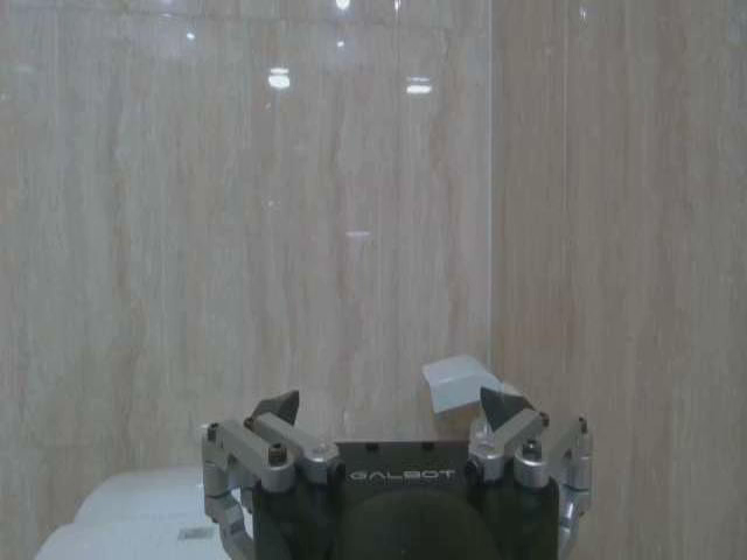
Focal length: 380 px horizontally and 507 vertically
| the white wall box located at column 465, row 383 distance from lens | 60.2 centimetres |
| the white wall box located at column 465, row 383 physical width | 9.9 centimetres |
